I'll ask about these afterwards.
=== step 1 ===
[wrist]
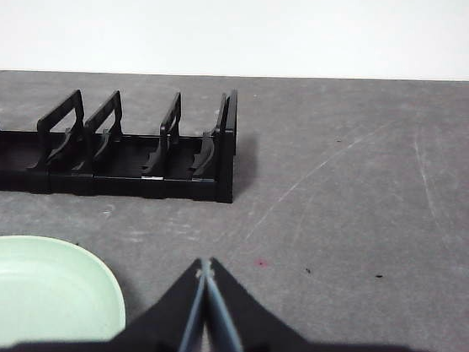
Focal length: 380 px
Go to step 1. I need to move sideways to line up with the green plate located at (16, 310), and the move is 0.135 m left.
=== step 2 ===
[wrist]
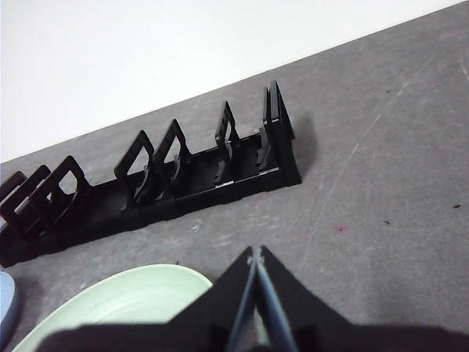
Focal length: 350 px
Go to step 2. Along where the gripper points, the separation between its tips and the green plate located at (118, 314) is 0.133 m.
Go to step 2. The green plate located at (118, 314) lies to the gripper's left.
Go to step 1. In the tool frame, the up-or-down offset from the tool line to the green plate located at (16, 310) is 0.101 m down.
